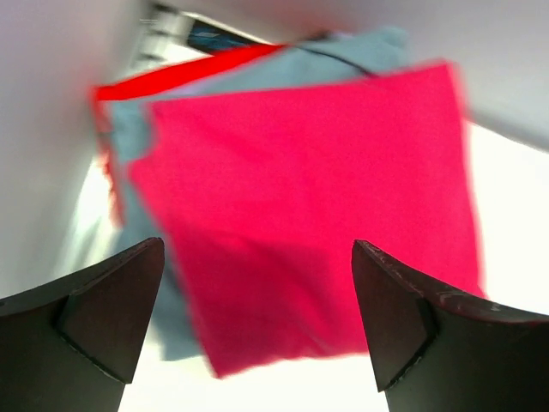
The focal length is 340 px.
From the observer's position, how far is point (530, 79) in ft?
0.97

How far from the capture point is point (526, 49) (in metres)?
0.27

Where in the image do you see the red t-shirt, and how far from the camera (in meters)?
(171, 75), 0.313 meters

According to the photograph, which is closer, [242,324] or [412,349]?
[412,349]

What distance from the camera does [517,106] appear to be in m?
0.34

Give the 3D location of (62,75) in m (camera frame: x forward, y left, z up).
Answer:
(0.261, 0.161, 0.104)

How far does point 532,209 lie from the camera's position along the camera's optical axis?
1.227 feet

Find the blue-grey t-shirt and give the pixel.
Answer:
[283,70]

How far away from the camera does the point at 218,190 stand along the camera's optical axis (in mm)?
211

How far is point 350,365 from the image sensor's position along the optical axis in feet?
1.10

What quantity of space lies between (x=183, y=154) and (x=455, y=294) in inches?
6.73

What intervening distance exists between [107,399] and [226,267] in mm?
114

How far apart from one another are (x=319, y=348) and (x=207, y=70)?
25.7 centimetres

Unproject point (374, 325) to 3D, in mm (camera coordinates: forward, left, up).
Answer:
(117, -37, -41)

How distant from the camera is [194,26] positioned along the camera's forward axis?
0.34 metres

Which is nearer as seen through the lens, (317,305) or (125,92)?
(317,305)

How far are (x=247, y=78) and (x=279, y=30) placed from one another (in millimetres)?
116

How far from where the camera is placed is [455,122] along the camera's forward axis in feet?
0.69

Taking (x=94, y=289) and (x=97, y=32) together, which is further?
(x=97, y=32)
